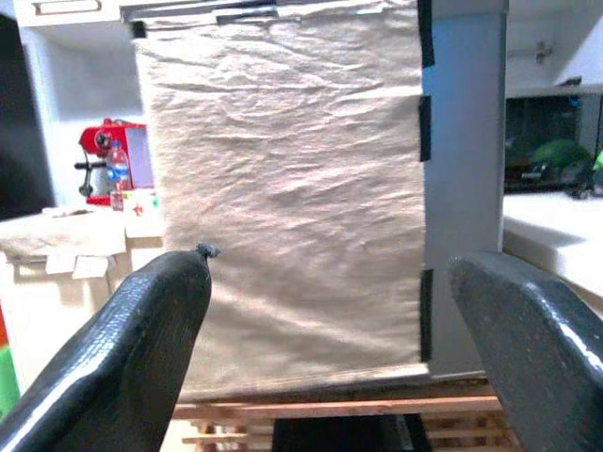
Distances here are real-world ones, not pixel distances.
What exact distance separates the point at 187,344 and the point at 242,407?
44.7 centimetres

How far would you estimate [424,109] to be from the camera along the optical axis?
0.38m

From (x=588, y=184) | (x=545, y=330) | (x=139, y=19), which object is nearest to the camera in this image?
(x=545, y=330)

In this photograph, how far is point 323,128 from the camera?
0.38 meters

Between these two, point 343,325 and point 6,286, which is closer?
point 343,325

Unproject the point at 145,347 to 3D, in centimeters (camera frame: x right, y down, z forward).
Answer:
(-2.6, 2.1, 6.4)

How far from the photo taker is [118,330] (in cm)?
6.2

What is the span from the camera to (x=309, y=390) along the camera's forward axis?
1.479 ft

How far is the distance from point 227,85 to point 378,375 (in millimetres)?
360

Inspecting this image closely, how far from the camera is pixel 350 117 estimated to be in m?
0.38

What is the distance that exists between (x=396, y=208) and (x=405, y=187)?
0.077 ft

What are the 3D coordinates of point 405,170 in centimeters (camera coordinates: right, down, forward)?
(10.7, -5.6, 39.1)

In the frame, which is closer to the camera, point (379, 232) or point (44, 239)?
point (379, 232)

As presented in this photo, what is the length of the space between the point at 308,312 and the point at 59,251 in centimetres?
74.6

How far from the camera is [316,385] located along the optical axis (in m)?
0.45

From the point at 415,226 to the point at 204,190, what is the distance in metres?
0.22

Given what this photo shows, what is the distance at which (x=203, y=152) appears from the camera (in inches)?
14.96

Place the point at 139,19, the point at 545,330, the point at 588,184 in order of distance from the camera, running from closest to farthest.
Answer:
the point at 545,330 < the point at 139,19 < the point at 588,184

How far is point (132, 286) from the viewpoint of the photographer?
0.237ft

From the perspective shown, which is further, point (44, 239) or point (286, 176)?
point (44, 239)

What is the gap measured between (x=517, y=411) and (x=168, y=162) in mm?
367

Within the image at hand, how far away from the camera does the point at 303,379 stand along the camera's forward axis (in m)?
0.45

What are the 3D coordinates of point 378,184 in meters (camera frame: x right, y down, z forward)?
(0.079, -0.042, 0.393)
